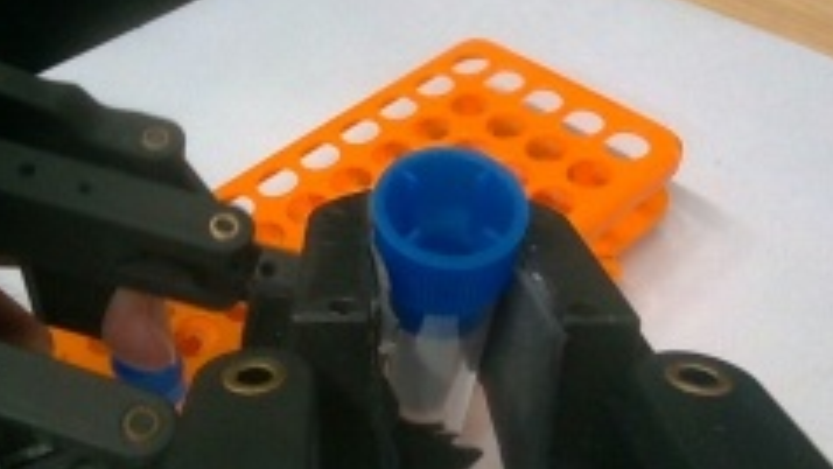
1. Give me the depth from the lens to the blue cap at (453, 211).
About 0.097 meters from the camera.
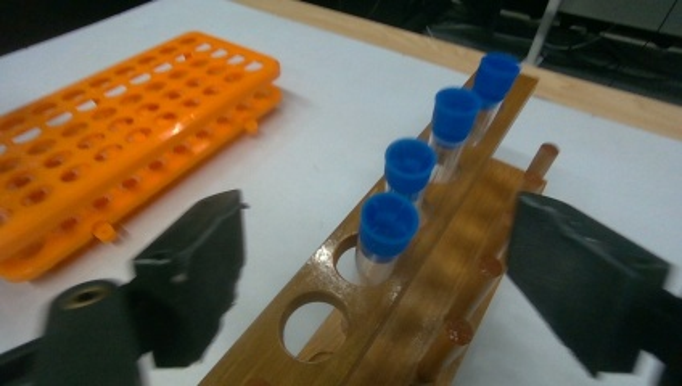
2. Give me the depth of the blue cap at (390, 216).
About 0.100 meters from the camera.
